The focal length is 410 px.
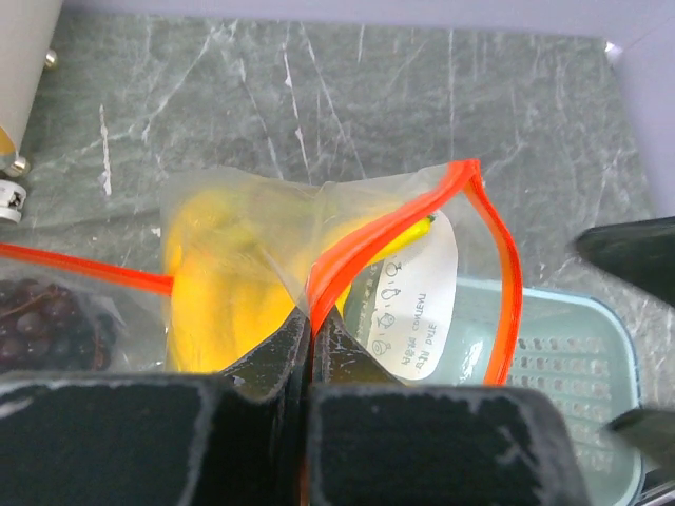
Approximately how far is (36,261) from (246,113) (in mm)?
278

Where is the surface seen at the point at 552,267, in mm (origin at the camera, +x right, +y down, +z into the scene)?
(318, 17, 606)

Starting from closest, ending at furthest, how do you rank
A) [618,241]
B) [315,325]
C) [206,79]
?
[315,325], [618,241], [206,79]

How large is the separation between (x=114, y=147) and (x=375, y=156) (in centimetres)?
31.4

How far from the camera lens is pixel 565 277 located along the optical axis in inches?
24.03

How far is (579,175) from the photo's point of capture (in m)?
0.661

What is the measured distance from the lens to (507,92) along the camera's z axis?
0.648 meters

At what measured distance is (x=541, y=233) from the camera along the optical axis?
61.3 centimetres

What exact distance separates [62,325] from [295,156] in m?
0.308

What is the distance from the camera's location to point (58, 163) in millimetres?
432

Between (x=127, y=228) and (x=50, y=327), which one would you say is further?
(x=127, y=228)

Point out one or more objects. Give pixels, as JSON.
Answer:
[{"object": "zip-top bag", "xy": [265, 211]}]

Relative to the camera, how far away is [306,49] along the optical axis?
1.808ft

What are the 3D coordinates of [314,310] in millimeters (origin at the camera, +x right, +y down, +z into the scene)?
(-6, 16, 121)

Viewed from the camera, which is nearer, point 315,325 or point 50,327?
point 315,325

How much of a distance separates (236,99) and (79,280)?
276 millimetres

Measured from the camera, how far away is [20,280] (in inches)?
14.47

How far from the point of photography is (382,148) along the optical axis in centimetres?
55.7
